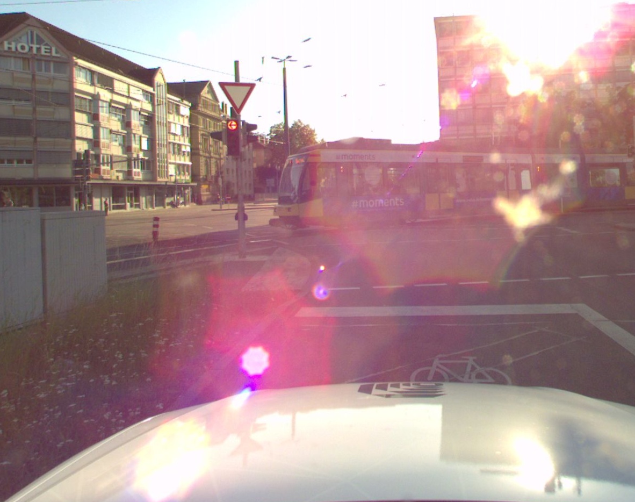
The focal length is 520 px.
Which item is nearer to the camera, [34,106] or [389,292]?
[389,292]

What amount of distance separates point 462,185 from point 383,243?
8772mm

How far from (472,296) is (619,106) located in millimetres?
44644

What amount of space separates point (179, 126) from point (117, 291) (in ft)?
264

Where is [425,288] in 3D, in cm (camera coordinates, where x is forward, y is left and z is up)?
(782, -168, -55)

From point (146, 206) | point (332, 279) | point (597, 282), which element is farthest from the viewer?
point (146, 206)

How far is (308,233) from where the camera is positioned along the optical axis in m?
18.9

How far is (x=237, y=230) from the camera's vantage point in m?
22.5

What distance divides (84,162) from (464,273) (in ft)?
175

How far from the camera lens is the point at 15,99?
54177 millimetres

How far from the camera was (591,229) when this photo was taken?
52.3 feet

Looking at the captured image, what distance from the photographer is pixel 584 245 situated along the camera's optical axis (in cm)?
1203

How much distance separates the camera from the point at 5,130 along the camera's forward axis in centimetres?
5404

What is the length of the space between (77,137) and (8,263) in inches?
2328

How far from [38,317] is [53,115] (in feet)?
191

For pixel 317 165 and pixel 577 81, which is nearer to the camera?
pixel 317 165

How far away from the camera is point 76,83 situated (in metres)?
57.4

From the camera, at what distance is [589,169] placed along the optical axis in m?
24.6

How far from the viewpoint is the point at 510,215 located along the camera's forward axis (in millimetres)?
24578

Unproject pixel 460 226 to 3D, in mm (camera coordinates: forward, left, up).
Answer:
(19046, -5478, 892)

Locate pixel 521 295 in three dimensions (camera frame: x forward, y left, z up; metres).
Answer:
(7.02, -2.86, -0.62)

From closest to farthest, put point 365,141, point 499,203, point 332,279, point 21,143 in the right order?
point 332,279 → point 365,141 → point 499,203 → point 21,143

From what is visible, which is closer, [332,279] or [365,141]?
[332,279]
